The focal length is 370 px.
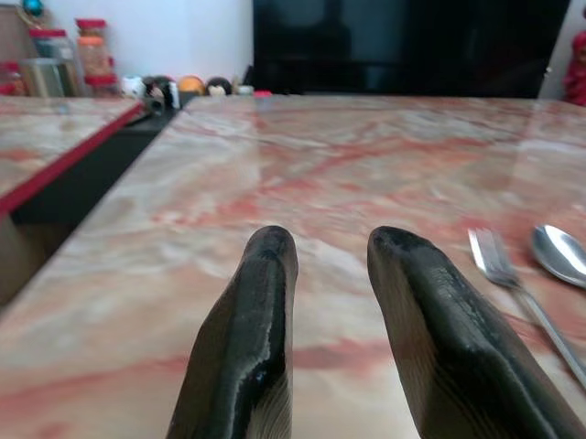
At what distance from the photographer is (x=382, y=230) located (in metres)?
0.103

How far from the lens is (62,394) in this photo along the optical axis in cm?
17.0

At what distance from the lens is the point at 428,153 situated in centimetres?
47.9

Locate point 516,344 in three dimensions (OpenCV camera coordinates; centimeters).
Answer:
(3.7, 2.1, 6.1)

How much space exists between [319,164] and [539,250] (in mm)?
242

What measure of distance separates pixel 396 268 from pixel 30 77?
1.316 metres

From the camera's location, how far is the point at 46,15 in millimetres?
1244

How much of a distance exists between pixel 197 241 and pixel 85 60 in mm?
1185

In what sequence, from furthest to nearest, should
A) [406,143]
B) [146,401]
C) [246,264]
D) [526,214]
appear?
[406,143]
[526,214]
[146,401]
[246,264]

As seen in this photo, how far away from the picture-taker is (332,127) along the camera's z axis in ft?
1.904

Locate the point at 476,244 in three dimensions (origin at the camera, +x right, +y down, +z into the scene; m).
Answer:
(0.140, 0.020, 0.280)

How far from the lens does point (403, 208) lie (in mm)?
337

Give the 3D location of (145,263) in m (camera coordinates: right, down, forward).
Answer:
(-0.103, 0.032, 0.257)

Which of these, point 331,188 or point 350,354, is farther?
point 331,188

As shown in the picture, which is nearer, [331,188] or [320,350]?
[320,350]

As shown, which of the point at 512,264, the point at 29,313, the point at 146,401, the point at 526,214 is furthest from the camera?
the point at 526,214

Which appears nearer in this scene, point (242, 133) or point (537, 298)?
point (537, 298)

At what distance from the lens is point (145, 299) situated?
0.737ft

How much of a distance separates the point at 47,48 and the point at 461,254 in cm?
140.7

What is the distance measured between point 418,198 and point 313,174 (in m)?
0.114

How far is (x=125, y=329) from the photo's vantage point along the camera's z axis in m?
0.204

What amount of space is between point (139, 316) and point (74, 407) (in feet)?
0.185

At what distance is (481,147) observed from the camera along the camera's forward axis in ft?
1.655
